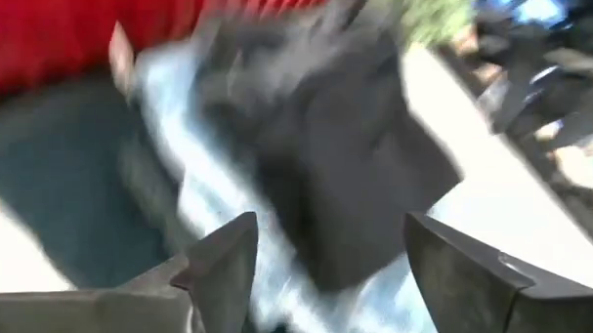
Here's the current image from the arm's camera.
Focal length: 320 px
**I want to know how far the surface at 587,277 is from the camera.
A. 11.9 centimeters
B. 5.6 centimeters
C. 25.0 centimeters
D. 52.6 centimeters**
D

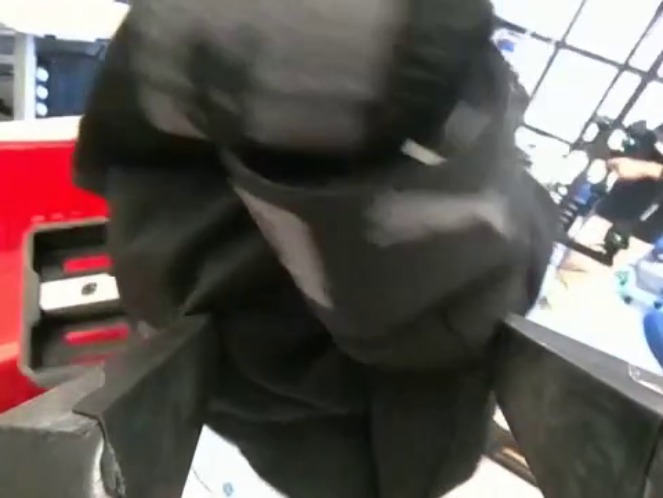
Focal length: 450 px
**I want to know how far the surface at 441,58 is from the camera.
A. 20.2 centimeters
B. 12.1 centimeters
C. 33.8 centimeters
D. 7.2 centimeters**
D

